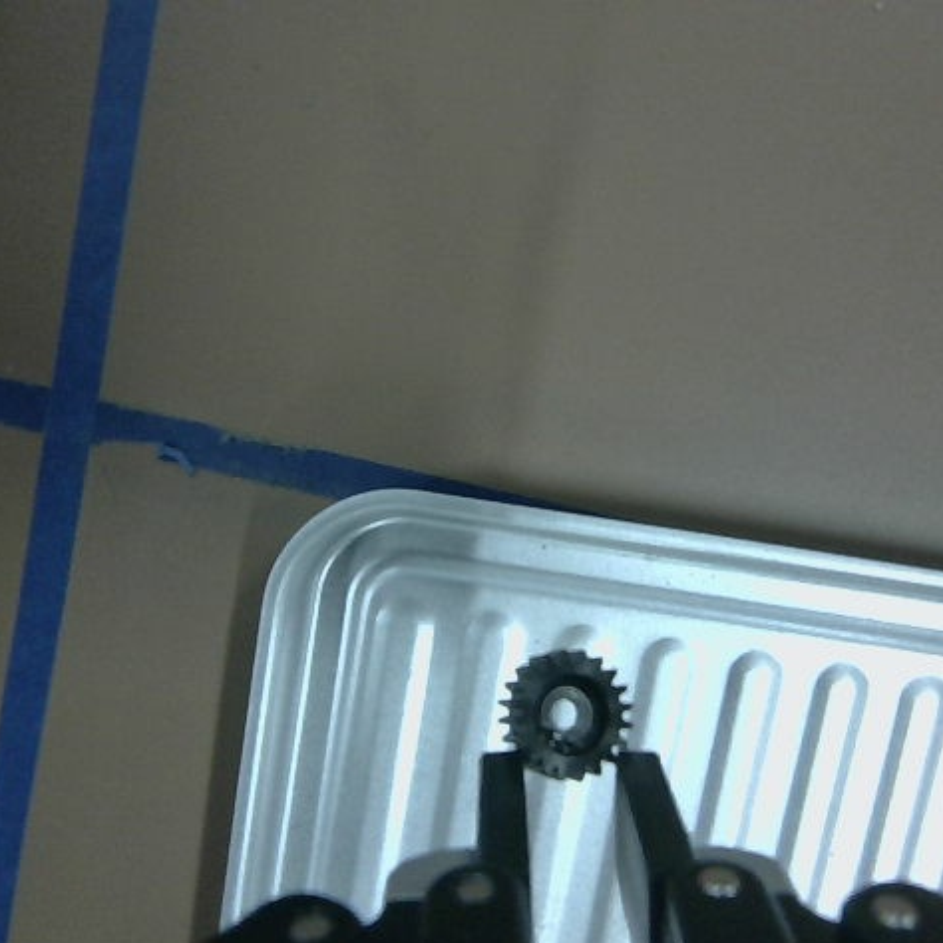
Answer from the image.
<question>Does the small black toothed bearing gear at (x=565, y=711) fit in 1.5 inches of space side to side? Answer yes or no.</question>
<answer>yes</answer>
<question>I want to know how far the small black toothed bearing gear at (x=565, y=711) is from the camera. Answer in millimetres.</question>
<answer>164 millimetres</answer>
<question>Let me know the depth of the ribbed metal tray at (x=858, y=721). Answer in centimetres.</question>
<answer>21.3 centimetres</answer>
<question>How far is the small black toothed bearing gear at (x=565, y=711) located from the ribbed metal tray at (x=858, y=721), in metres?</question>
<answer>0.088 metres</answer>
